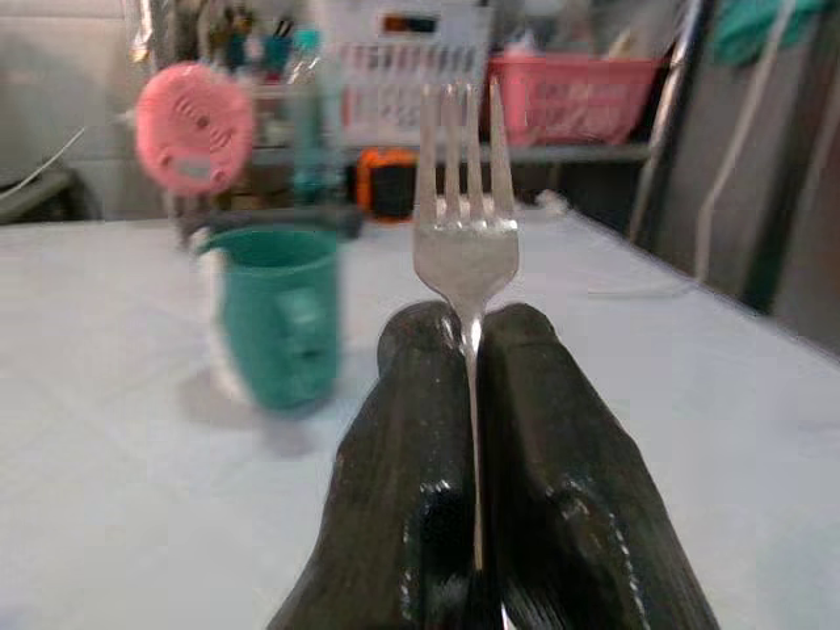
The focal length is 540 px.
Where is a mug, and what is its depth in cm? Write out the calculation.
Position in the image: (276, 274)
Endpoints: (212, 321), (338, 315)
Apparent span = sqrt((338 - 212)**2 + (321 - 315)**2) = 126 px
Real span ~ 6.6 cm
Depth = focal length * real span / apparent span = 540 * 6.6 / 126 = 28.3 cm
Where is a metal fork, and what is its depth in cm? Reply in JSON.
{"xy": [465, 236], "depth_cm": 11.6}
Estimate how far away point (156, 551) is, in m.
0.22
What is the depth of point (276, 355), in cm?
27.8
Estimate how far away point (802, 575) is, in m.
0.22
